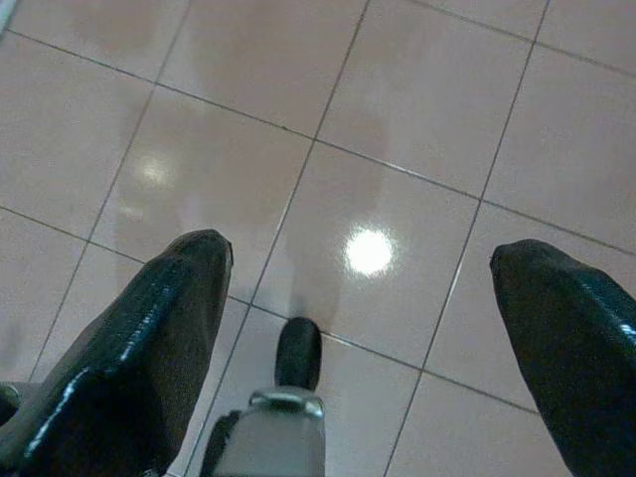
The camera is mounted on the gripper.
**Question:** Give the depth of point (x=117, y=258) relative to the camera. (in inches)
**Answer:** 26.2 in.

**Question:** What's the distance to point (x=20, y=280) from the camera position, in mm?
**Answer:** 667 mm.

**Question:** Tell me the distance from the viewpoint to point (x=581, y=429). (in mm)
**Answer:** 69 mm.

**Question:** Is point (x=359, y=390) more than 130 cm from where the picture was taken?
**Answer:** No.

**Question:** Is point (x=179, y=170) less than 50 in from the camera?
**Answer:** Yes.

